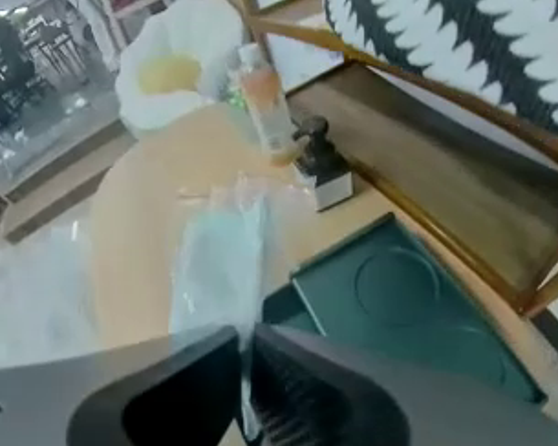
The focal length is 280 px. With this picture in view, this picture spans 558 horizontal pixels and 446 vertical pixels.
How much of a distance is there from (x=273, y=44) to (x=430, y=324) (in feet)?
4.450

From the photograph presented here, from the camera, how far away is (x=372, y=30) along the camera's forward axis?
20.7 centimetres

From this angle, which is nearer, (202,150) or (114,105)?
(202,150)

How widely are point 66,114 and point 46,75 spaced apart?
86.1cm

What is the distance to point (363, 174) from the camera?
47.2 cm

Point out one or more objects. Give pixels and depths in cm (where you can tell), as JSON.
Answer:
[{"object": "container", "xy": [414, 298], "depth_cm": 26.7}, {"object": "package", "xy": [220, 256], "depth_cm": 12.2}, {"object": "black-and-white striped cushion", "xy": [513, 41]}]

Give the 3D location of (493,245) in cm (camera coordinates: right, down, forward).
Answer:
(30.5, 3.8, 35.0)

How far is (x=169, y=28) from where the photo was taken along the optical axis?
134.9cm

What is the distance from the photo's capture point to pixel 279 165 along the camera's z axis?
519 millimetres

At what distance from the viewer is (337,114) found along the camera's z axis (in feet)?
1.998

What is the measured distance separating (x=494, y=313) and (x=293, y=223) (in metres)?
0.304

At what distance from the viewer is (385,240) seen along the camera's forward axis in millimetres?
309

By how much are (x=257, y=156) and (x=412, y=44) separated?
0.406 metres

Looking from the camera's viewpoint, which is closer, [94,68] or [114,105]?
[114,105]

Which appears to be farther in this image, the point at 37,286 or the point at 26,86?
the point at 26,86

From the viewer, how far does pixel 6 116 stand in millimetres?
2064

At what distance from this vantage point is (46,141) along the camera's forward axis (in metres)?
1.704

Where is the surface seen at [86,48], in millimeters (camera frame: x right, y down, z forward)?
(-1951, -1768, 2096)
